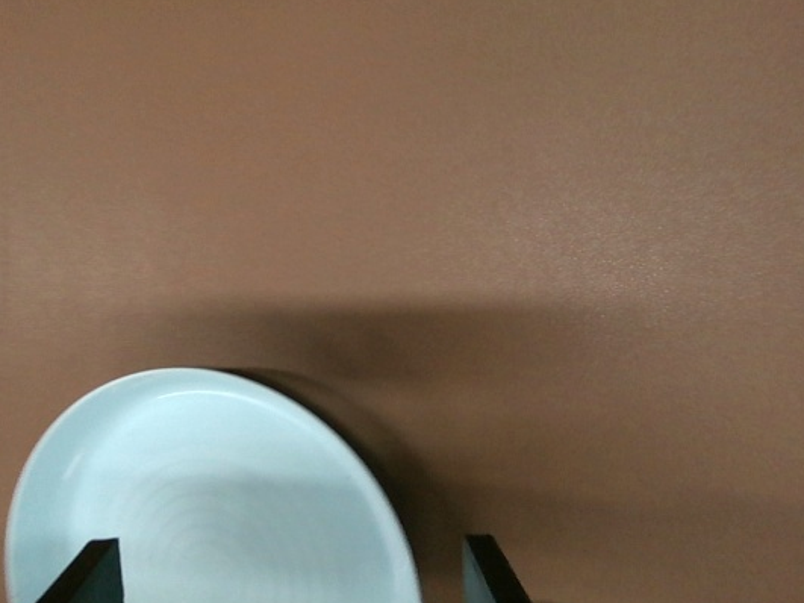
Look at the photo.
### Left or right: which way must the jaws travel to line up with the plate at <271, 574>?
left

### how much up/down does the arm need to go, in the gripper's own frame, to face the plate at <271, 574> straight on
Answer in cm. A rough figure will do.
down by 5

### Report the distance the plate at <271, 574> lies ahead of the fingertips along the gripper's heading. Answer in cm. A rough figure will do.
7

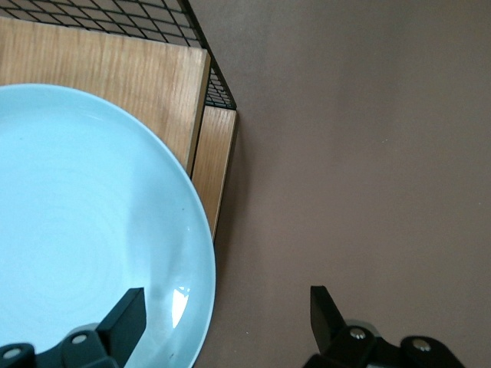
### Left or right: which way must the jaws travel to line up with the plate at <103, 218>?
left

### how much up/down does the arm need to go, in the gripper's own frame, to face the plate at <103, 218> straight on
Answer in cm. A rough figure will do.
up by 4

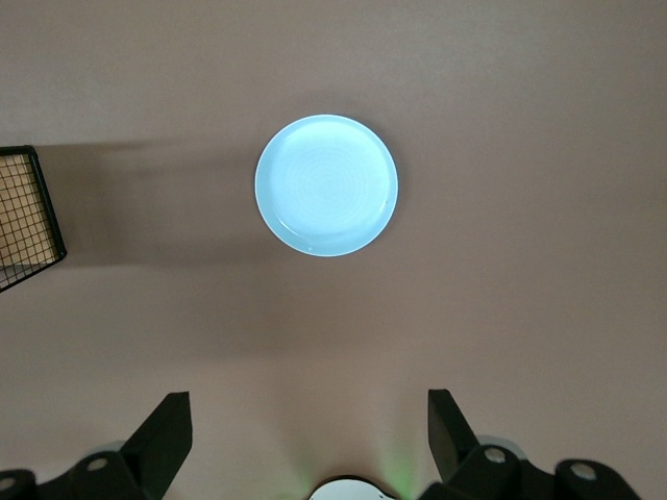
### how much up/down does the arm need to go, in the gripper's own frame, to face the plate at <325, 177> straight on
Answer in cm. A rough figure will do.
up by 11

